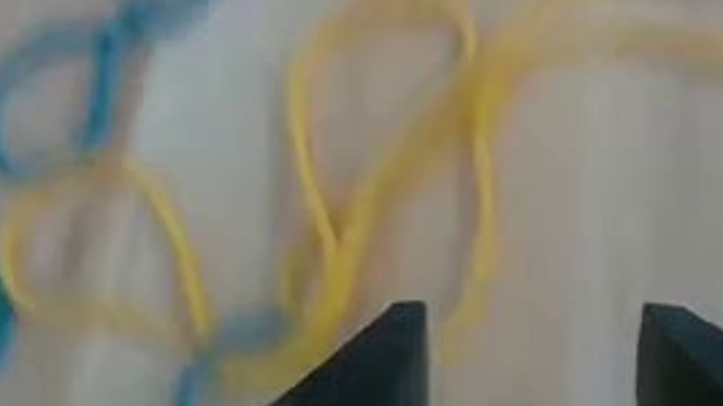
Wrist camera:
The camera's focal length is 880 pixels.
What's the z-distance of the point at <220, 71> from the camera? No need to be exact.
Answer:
7 inches
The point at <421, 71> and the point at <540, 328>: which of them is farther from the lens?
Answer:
the point at <421, 71>
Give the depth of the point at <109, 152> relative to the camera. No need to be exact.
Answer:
7 inches
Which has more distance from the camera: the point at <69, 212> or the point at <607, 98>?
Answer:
the point at <69, 212>
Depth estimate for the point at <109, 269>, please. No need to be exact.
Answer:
7 inches
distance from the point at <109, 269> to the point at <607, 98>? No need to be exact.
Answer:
4 inches
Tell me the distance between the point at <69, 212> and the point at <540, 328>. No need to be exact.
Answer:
4 inches
